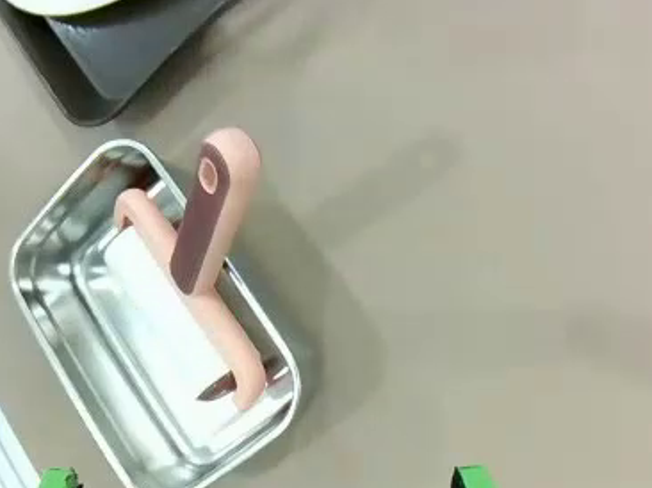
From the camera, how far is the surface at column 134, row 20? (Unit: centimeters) About 40.9 cm.
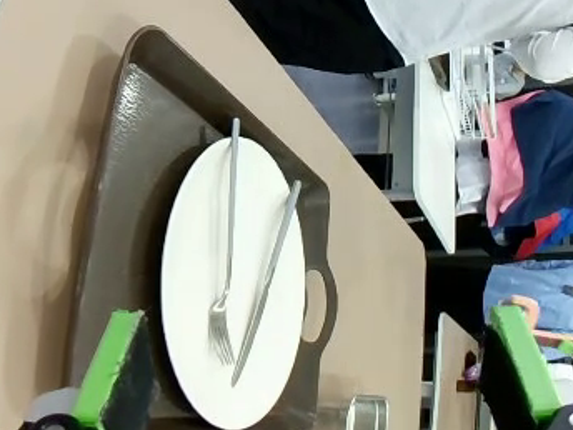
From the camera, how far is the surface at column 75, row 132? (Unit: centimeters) About 37.4 cm.
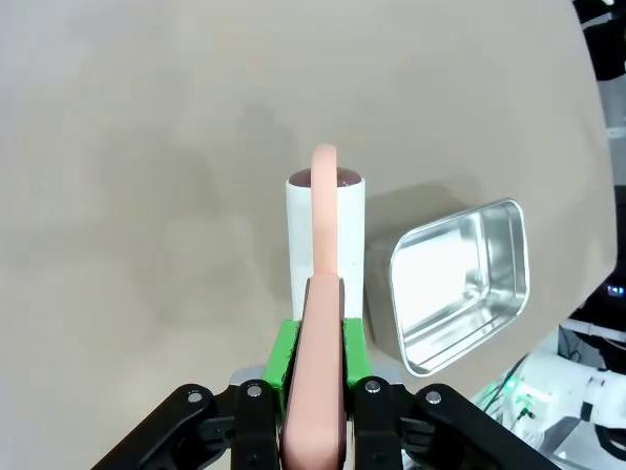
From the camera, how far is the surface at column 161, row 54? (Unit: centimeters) About 24.7 cm.
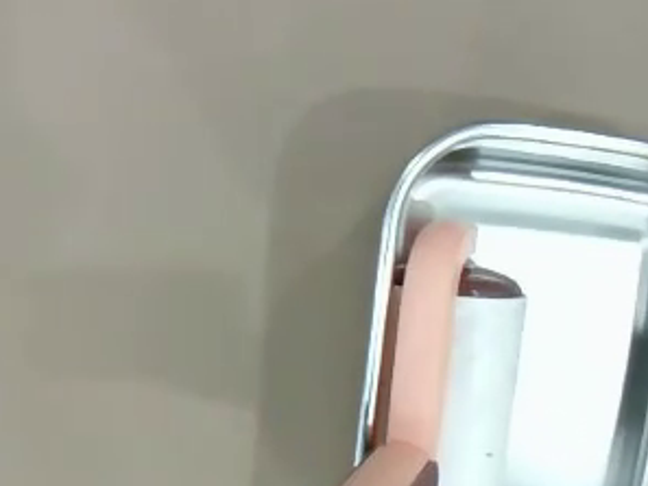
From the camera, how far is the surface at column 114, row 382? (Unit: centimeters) About 25.5 cm.
